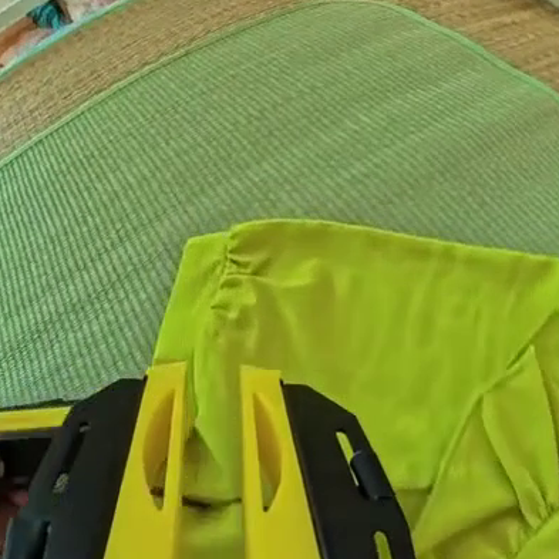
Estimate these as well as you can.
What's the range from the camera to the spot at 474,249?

Looks like 22.7 cm.

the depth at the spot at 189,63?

38.8 cm from the camera.

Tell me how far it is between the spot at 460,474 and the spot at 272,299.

My estimate is 13.6 cm.

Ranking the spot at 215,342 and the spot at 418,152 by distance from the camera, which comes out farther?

The spot at 418,152 is farther.

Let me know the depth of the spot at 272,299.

Close to 22.9 cm.

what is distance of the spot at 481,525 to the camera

Maybe 15.7 cm.

